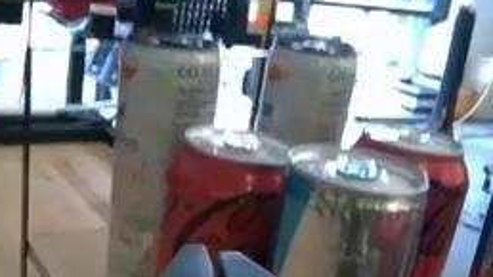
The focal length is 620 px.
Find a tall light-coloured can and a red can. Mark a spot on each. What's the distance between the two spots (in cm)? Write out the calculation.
Tall light-coloured can: pixel (354, 191), depth ≈ 20.6 cm
Red can: pixel (427, 148), depth ≈ 31.7 cm
Difference in the image plane ≈ 7.3 cm
Depth difference = 31.7 - 20.6 = 11.1 cm
Straight-line distance = sqrt(difference in the image plane^2 + depth difference^2) = sqrt(7.3^2 + 11.1^2) = 13.3 cm
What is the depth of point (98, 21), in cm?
256.2
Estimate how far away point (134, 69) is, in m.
0.332
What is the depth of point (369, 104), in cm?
510.6
